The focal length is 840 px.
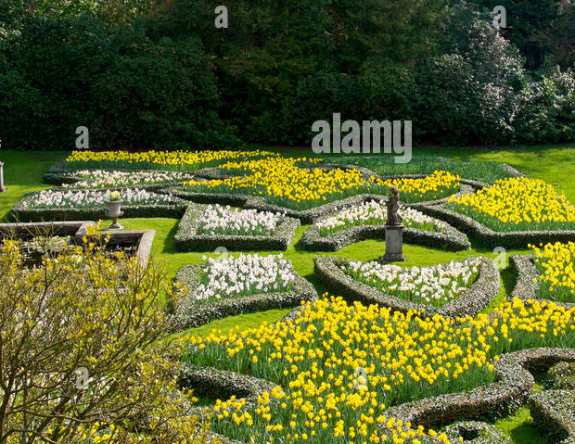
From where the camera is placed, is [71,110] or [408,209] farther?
[71,110]

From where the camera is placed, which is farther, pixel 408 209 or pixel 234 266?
pixel 408 209

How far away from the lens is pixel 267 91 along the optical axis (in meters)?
19.7

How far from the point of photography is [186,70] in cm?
1915

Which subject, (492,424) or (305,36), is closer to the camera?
(492,424)

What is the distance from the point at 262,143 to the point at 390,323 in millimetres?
12585

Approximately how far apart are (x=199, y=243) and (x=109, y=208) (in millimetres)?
1969

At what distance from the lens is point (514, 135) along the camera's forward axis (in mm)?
19023

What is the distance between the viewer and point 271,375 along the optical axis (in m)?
6.98

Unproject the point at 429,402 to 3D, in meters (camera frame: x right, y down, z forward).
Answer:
(1.07, 1.35, 6.32)

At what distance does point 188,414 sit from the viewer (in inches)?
215

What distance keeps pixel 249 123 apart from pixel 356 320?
12.8m

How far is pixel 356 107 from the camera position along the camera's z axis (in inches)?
770

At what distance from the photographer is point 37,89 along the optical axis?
63.0ft

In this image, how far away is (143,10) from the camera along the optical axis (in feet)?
70.4

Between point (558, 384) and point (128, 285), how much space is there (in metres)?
4.08

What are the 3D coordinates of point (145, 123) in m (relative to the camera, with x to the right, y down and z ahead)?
(-3.16, -2.21, 19.15)

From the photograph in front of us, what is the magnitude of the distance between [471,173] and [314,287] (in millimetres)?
6171

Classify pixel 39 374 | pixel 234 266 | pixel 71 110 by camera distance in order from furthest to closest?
pixel 71 110, pixel 234 266, pixel 39 374

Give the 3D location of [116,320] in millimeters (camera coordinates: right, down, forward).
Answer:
(-794, 457, 4062)

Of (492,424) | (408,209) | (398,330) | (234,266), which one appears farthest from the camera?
(408,209)

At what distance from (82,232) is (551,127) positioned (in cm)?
1221

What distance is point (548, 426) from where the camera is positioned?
610 centimetres
